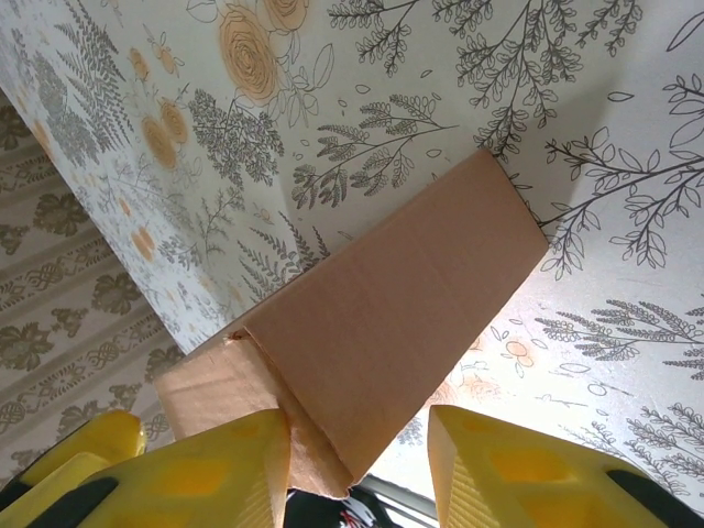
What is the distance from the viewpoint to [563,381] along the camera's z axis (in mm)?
171

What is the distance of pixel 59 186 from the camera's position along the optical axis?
2.098 feet

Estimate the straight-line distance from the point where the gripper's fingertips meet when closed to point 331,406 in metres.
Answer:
0.008

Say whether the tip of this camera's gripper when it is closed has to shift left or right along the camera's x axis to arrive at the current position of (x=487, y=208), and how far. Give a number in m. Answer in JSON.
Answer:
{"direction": "right", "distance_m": 0.040}

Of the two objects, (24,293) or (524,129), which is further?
(24,293)

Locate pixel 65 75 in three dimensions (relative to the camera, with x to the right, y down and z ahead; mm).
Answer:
(-250, -162, 366)

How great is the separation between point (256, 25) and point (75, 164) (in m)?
0.424

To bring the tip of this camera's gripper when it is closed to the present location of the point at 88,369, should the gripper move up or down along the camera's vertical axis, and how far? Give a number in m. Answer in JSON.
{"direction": "down", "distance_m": 0.121}

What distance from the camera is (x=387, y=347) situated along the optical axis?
10.4 centimetres

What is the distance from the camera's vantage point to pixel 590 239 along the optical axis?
13.3 centimetres

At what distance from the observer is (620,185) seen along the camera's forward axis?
0.391 feet

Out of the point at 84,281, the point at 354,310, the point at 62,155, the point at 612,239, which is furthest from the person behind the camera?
the point at 84,281

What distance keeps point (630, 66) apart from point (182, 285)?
0.444 meters

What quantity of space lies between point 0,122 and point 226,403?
28.36 inches

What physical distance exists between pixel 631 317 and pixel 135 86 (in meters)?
0.313

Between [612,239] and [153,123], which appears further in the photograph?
[153,123]

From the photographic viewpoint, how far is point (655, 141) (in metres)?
0.108

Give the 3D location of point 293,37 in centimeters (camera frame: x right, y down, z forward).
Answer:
(-2.5, -9.1, 17.1)

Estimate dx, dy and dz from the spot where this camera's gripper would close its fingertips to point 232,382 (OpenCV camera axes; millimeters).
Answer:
(-31, -7, 11)

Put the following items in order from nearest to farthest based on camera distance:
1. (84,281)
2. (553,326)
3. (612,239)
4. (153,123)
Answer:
(612,239)
(553,326)
(153,123)
(84,281)

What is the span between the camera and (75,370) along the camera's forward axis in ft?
2.047

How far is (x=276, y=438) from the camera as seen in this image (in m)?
0.079

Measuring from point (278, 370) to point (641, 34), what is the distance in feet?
0.370

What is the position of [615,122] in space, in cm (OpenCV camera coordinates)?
(6.9, -3.7, 11.2)

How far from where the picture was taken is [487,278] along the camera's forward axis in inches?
4.98

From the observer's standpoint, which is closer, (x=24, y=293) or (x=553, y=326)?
(x=553, y=326)

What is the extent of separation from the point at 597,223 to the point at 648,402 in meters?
0.071
